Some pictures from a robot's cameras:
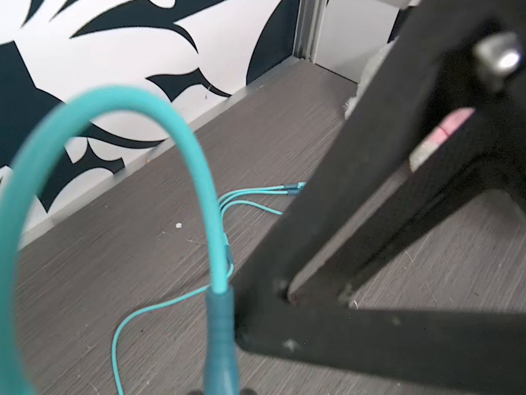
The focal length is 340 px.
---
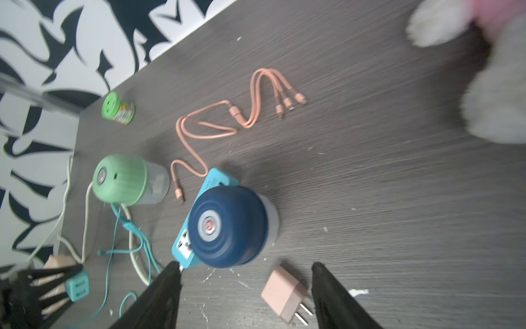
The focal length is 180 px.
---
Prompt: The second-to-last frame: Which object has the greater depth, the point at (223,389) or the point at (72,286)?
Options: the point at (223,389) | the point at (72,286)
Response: the point at (72,286)

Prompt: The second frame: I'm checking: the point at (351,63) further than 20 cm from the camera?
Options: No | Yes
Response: Yes

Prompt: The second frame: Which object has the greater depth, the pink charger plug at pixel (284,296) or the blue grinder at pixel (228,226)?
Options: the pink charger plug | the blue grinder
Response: the pink charger plug

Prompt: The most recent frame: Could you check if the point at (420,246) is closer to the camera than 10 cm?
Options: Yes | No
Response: No

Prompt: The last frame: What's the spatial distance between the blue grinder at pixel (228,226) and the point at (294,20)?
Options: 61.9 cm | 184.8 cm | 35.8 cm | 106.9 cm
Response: 35.8 cm

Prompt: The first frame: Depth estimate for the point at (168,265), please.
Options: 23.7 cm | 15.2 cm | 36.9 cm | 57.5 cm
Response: 36.9 cm

